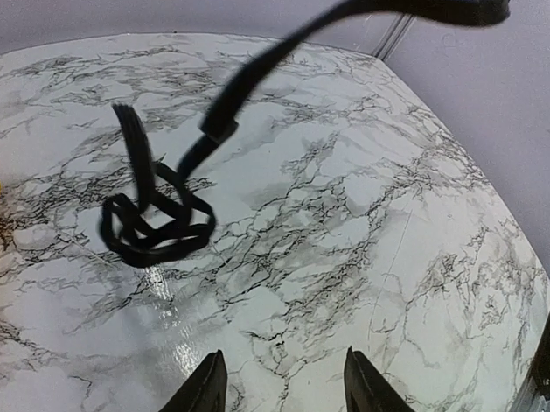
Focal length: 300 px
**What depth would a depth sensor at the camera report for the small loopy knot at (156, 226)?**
221 millimeters

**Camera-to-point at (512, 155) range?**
489 millimeters

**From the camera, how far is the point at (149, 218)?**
223 millimeters

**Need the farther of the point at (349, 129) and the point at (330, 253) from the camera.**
the point at (349, 129)

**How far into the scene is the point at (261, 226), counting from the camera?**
255 millimeters

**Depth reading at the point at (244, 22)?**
481 millimeters

